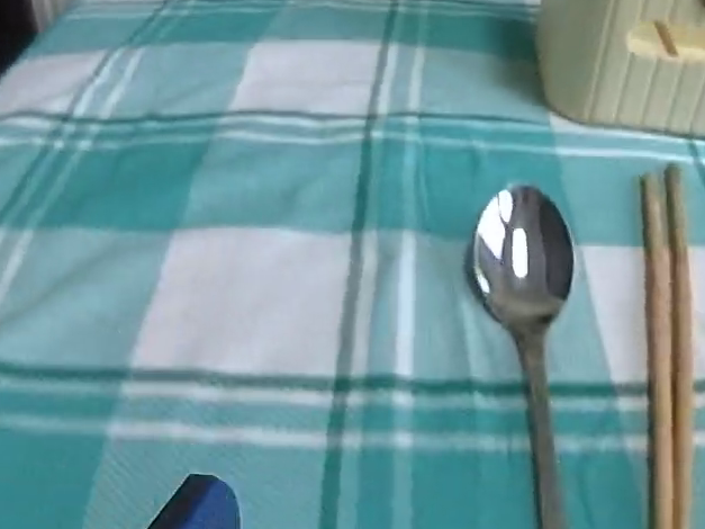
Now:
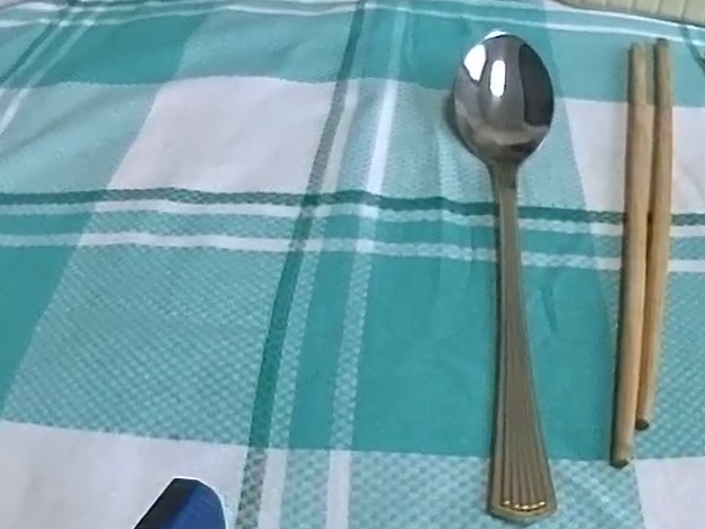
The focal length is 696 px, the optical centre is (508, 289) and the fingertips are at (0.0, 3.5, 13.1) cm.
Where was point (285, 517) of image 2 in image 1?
out of view
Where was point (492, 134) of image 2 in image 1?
[517, 306]
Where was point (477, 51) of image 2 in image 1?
[494, 210]
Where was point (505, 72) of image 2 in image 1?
[526, 241]
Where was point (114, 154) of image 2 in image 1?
[132, 322]
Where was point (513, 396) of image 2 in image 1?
out of view
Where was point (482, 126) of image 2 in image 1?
[508, 301]
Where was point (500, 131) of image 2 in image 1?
[525, 302]
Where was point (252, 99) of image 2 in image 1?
[268, 257]
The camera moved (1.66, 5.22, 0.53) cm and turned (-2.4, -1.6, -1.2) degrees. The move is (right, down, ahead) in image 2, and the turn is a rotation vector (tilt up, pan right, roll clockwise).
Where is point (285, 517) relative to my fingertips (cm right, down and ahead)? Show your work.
In image 1: out of view, so can't triangulate
Estimated depth ≈ 15.2 cm
Right of the camera ≈ -5.3 cm
Down from the camera ≈ 5.4 cm
From the fingertips = (right, down, depth) - fingertips = (-5.3, 5.4, 15.2) - (0.0, 3.5, 13.1) = (-5.3, 1.9, 2.1) cm
Between the fingers? no
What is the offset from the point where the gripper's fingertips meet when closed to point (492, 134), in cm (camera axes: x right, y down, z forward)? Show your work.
In image 1: (517, 306)
Lens distortion: small
Without the rotation = (517, 306) rotated by (2.4, 1.6, 1.2) degrees = (536, 277)
Shift in y = 277 - 134 = 143 px
Pixels from centre = 277 - 289 = -12 px
Depth = (focal length · move down - pixels from centre · move ahead) / shift = (696 · 5.22 - (-12) · 0.53) / 143 = (3633.12 - (-6.36)) / 143 = 3639.48 / 143 = 25.5 cm
Right of the camera = (x - centre x) · depth / focal length = (492 - 508) · 25.5 / 696 = -0.6 cm
Down from the camera = (y - centre y) · depth / focal length = (134 - 289) · 25.5 / 696 = -5.7 cm
From the fingertips = (right, down, depth) - fingertips = (-0.6, -5.7, 25.5) - (0.0, 3.5, 13.1) = (-0.6, -9.2, 12.4) cm
Between the fingers? no
